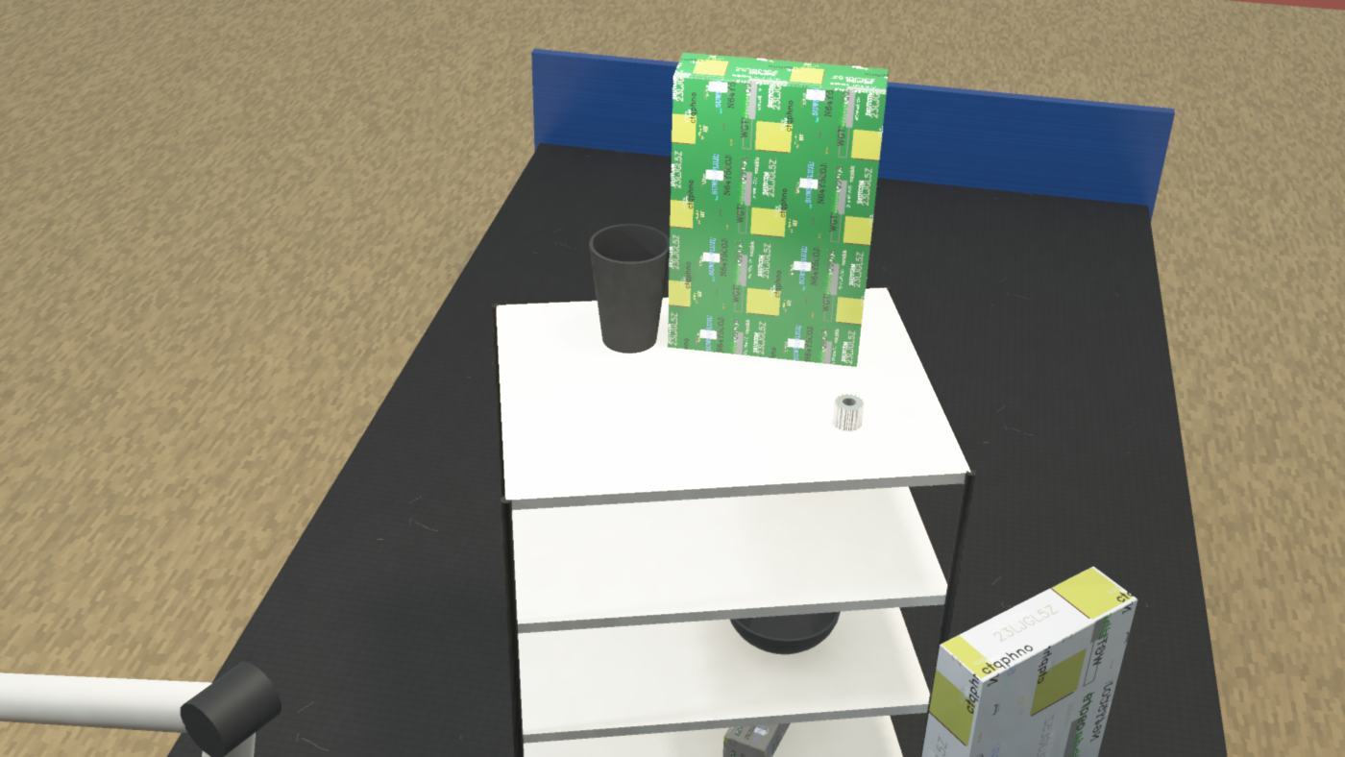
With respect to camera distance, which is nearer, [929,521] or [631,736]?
[631,736]

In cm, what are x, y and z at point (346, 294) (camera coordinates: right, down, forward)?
(-77.9, -20.1, 367.3)

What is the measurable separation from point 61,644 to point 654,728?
1616 mm

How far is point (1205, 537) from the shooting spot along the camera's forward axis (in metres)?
2.99

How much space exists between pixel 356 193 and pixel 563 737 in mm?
2875

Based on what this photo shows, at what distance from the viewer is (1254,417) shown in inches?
131.00

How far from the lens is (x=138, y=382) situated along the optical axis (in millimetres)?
3348

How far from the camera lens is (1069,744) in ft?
4.85

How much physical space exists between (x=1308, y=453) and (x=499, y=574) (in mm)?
2059

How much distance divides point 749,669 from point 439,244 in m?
2.53

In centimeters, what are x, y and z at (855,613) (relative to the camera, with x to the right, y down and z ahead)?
(18.9, 24.3, 159.1)

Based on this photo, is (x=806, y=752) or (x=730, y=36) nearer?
(x=806, y=752)

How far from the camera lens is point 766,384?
1435 millimetres

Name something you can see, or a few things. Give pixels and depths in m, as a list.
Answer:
- gear [847,412]: 1.365 m
- cup [629,284]: 1.420 m

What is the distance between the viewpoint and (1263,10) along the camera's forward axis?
5388mm

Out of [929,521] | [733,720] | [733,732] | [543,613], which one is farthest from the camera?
[929,521]

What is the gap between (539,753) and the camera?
63.38 inches

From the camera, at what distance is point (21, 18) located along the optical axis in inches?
200.05
